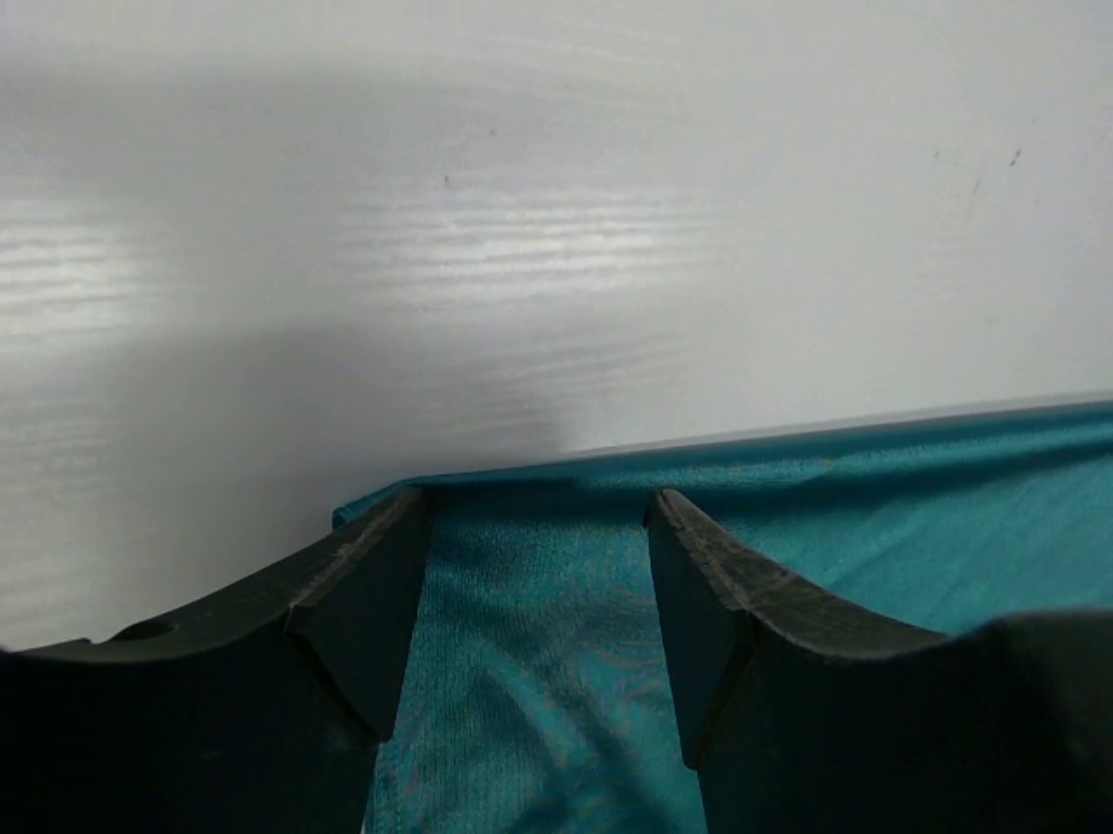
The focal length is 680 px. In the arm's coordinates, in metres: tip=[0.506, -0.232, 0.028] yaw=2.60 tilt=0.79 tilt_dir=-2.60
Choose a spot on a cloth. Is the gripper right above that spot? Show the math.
Cloth: pixel (539, 725)
Going straight down, the gripper lands at: (515, 486)
Offset right in the picture ≈ 0.006 m
Offset up in the picture ≈ -0.068 m
Picture right, in the arm's axes = (cos(yaw), sin(yaw)) = (cos(2.60), sin(2.60)) = (-0.857, 0.516)
Picture up, in the arm's axes = (-sin(yaw), cos(yaw)) = (-0.516, -0.857)
Move = offset right × picture right + offset up × picture up = 0.006 × (-0.857, 0.516) + (-0.068) × (-0.516, -0.857) = (0.030, 0.061) m
Goal = tip + move = (0.506, -0.232) + (0.030, 0.061) = (0.536, -0.171) m
Length of the move = √(0.030² + 0.061²) = 0.068 m
Lined up (within 0.02 m)? 0.068 ≥ 0.02, so no
